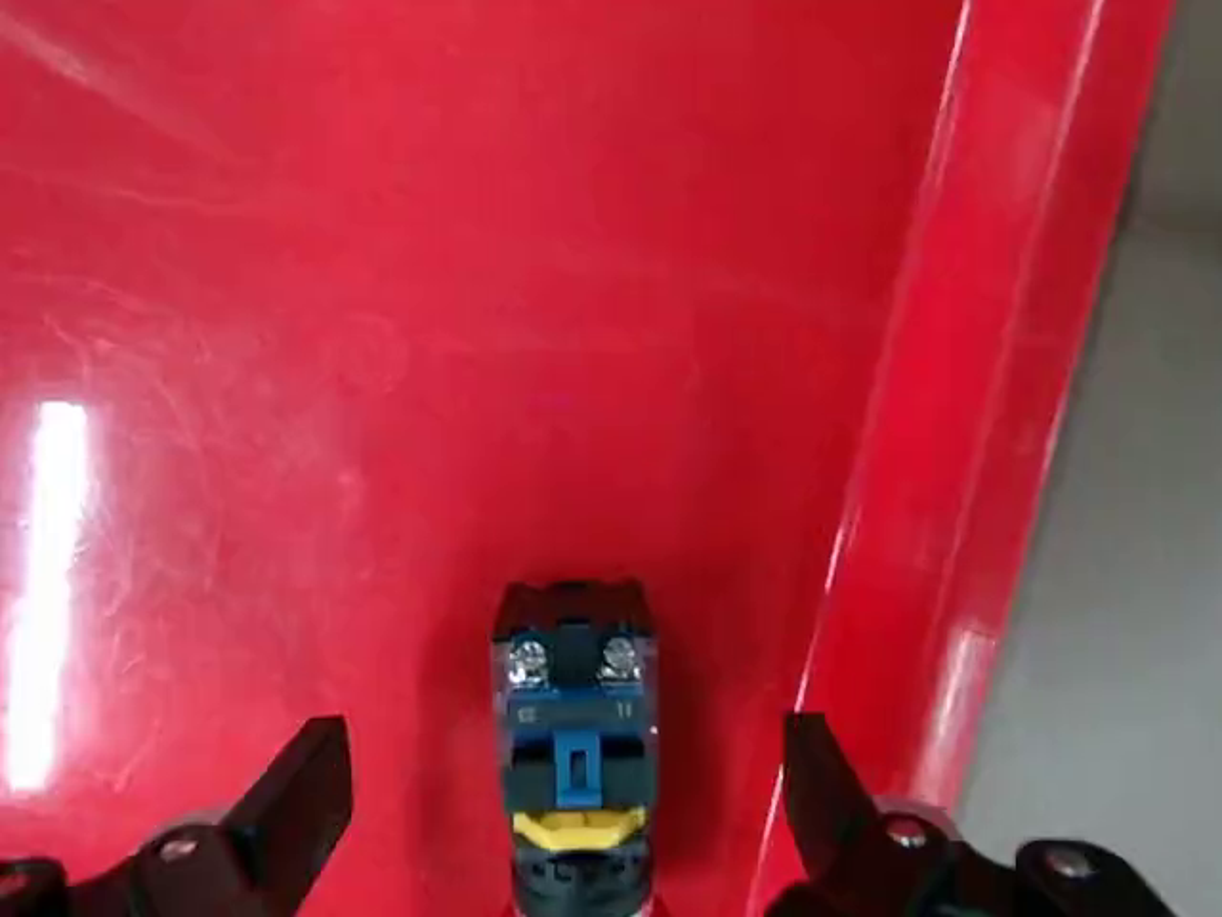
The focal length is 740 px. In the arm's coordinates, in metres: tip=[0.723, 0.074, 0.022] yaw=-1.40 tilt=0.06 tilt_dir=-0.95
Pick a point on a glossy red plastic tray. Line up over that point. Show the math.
Glossy red plastic tray: pixel (289, 287)
Going straight down, the gripper lands at: (573, 720)
Gap right in the image: about -0.057 m
Gap up in the image: about 0.091 m
Image right, in the arm's axes = (cos(yaw), sin(yaw)) = (cos(-1.40), sin(-1.40)) = (0.170, -0.985)
Image up, in the arm's axes = (-sin(yaw), cos(yaw)) = (0.985, 0.170)
Move = gap right * image right + gap up * image up = -0.057 * (0.170, -0.985) + 0.091 * (0.985, 0.170) = (0.080, 0.072) m
New position = tip + move = (0.723, 0.074) + (0.080, 0.072) = (0.803, 0.146) m
Length of the move = sqrt(0.080^2 + 0.072^2) = 0.108 m
Already lined up (within 0.02 m)? 0.108 >= 0.02, so no
